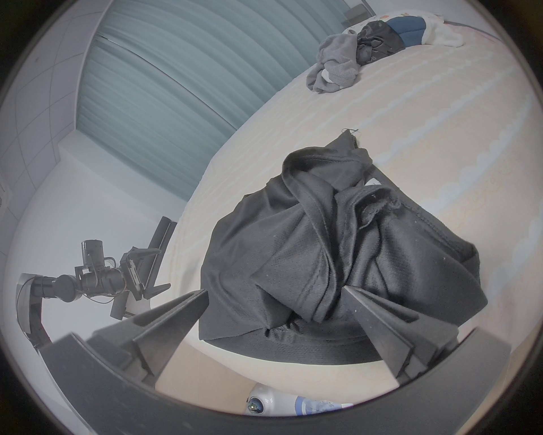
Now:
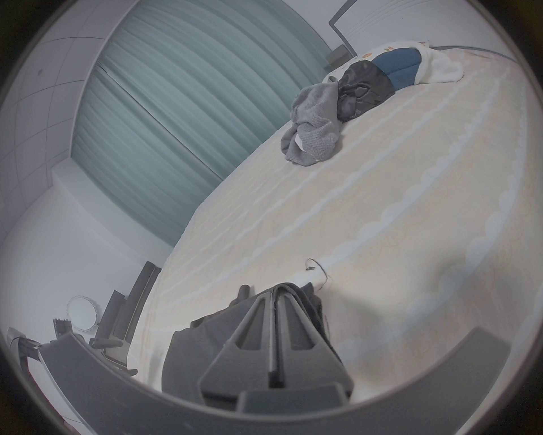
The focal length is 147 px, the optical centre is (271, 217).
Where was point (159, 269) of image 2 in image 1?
[174, 222]
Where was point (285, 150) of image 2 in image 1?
[311, 85]
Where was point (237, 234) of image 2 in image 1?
[274, 144]
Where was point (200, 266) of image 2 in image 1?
[236, 179]
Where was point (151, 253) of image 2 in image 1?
[166, 208]
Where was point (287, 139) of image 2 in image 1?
[313, 76]
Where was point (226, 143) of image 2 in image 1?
[241, 93]
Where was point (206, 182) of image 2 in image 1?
[221, 133]
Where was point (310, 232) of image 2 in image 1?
[342, 120]
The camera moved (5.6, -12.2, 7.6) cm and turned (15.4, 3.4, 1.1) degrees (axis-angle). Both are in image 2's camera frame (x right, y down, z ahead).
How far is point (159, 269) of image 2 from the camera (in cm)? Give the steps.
Same point in image 1: (174, 222)
Lens distortion: too large to triangulate
Depth by eye ~ 186.9 cm
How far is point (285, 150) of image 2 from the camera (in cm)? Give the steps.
Same point in image 1: (311, 85)
Lens distortion: too large to triangulate
Depth by eye ~ 40.0 cm
